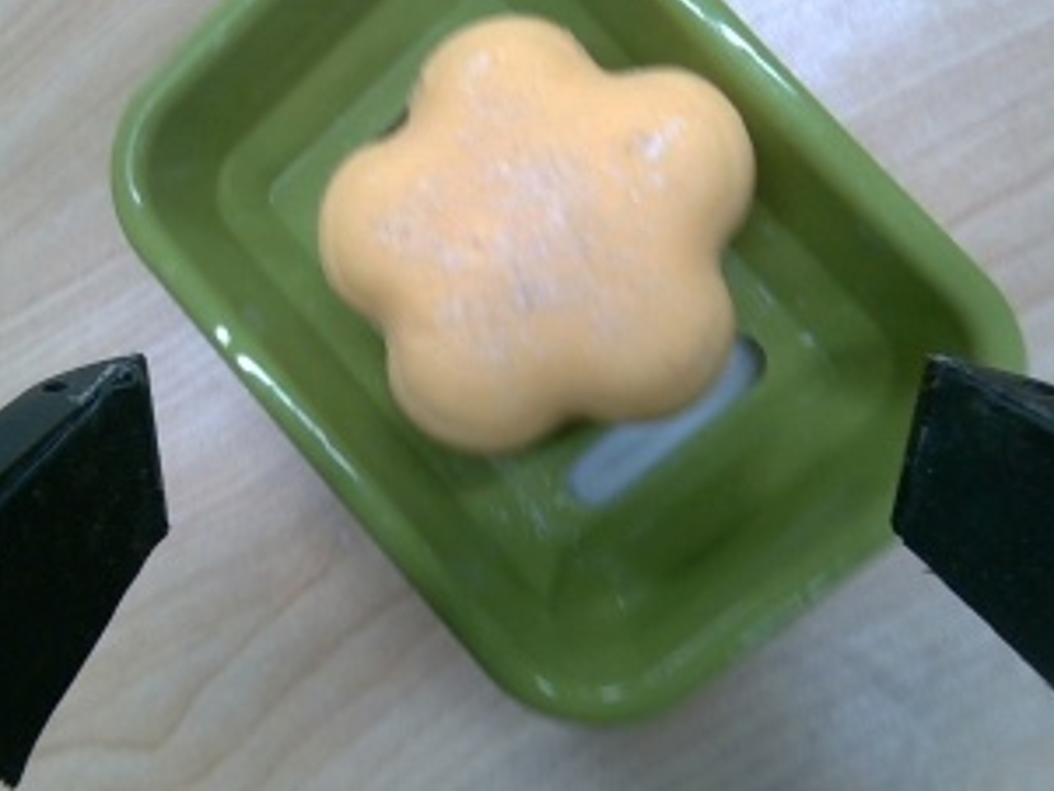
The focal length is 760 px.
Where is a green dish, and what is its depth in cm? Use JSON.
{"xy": [604, 600], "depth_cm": 13.5}
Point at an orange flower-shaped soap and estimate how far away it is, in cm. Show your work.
Pixel: (534, 218)
Edges: (507, 450), (556, 26)
Apparent size = √((556 − 507)² + (450 − 26)²) = 427 px
Real size ≈ 6.5 cm
Distance = focal length × real size / apparent size = 760 × 6.5 / 427 = 11.6 cm
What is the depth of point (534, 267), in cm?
11.0
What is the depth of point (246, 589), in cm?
16.3
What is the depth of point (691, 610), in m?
0.12
